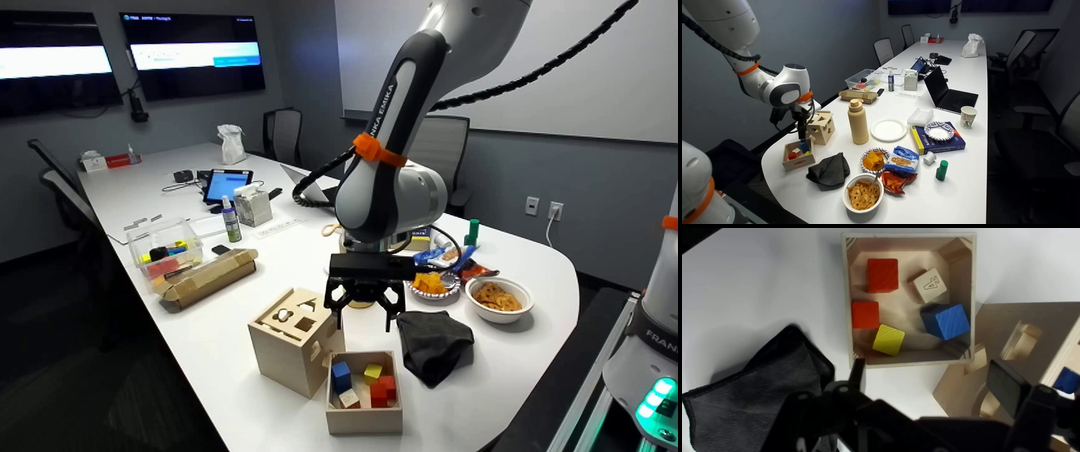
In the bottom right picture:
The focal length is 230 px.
The orange-red cube at <865, 315> and the shape sorter at <993, 318> sit about 0.146 m from each other.
The span of the pale block at <931, 285> from edge to edge is 0.031 m.
The real width of the yellow block at <888, 340> is roughly 0.031 m.
To grasp the red block at <882, 275>, the gripper must open about 0.032 m.
